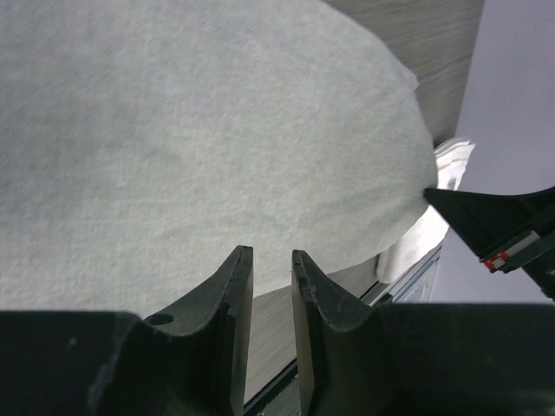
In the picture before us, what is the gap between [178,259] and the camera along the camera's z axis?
0.239m

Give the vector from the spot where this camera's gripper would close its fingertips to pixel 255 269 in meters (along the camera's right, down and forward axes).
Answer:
(-0.017, 0.036, 0.157)

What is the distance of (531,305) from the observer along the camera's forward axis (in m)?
0.035

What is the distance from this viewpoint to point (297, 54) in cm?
25.4

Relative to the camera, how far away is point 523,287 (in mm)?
633

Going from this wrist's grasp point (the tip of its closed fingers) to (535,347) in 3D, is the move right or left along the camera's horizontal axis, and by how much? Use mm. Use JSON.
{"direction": "right", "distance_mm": 28}

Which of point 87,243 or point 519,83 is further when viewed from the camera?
point 519,83

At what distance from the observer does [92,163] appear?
17.9cm

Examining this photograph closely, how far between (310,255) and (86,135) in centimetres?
24.7

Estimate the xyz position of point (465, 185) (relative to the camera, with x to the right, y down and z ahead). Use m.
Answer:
(0.339, -0.044, 0.614)

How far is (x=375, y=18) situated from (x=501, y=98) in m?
0.328

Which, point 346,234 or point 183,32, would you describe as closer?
point 183,32

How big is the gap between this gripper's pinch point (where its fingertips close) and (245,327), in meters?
0.045

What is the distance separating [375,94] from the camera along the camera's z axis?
0.341 meters

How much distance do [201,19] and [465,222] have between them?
290mm

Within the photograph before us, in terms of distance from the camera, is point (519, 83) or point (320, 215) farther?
point (519, 83)

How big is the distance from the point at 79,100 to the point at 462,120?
573 millimetres

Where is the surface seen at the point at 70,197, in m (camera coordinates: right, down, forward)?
(-0.109, -0.007, 0.176)

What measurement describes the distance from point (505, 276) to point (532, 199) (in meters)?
0.435

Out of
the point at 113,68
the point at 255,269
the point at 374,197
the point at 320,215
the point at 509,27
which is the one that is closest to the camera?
the point at 113,68

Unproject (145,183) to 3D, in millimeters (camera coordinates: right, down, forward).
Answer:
(-80, -16, 203)

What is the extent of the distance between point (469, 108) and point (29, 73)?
0.587 metres

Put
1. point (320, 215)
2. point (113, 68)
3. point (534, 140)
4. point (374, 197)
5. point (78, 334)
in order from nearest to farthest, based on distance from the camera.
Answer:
point (78, 334)
point (113, 68)
point (320, 215)
point (374, 197)
point (534, 140)

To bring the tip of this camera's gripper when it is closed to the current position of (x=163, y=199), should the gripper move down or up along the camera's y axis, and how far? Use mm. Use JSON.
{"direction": "up", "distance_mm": 25}

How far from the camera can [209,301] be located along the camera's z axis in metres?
0.084

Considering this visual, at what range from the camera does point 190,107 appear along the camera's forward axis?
0.683 feet

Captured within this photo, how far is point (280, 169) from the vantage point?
28.5 centimetres
